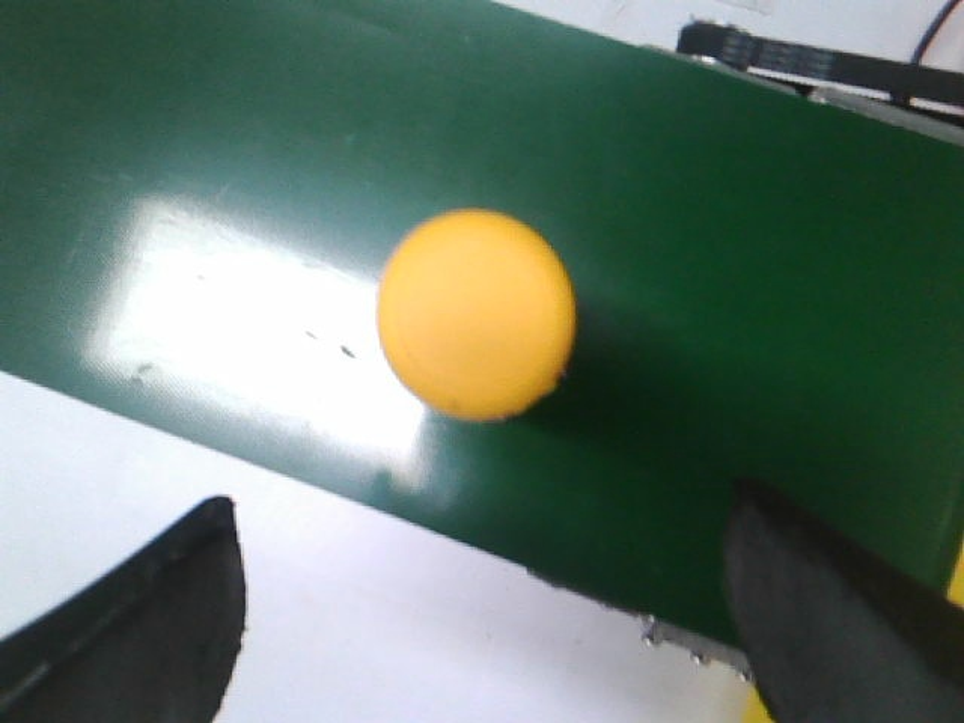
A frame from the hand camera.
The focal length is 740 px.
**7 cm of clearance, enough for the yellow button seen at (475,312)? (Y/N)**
Y

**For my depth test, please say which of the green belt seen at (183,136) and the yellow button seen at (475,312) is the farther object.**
green belt

